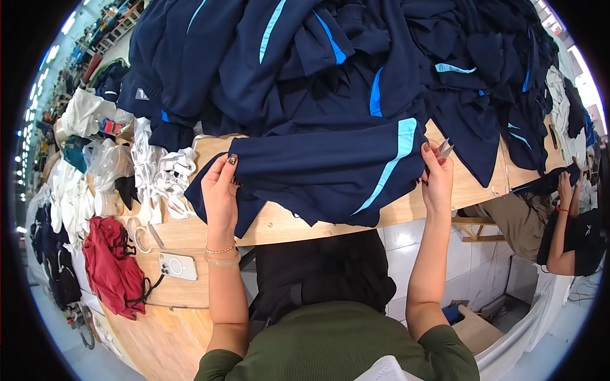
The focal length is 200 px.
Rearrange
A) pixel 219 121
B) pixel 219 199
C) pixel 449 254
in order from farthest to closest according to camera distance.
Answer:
pixel 449 254 → pixel 219 121 → pixel 219 199

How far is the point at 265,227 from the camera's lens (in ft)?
1.409

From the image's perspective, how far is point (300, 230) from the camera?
1.404ft

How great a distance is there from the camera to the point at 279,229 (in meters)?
0.429

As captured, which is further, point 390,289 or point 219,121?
point 390,289

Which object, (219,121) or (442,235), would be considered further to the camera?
(219,121)

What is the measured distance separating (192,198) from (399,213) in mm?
509

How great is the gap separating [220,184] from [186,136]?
0.829ft

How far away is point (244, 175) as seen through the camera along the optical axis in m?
0.306

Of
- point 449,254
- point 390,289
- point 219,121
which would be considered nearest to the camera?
point 219,121

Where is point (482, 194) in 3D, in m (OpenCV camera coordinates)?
(0.500, 0.014, 0.422)

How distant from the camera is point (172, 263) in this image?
17.76 inches

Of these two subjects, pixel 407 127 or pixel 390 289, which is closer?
pixel 407 127

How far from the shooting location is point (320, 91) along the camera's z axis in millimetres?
322

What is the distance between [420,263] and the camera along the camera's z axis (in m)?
0.331

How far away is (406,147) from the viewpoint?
28.5 centimetres

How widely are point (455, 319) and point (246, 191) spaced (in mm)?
1843

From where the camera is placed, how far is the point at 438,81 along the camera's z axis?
1.261ft

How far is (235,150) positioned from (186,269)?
1.415ft

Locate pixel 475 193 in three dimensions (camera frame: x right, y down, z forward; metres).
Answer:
(0.467, 0.008, 0.422)

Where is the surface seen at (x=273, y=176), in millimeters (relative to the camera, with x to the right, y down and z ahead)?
(-67, -22, 315)

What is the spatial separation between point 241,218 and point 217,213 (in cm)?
15.0

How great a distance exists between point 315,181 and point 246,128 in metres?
0.210
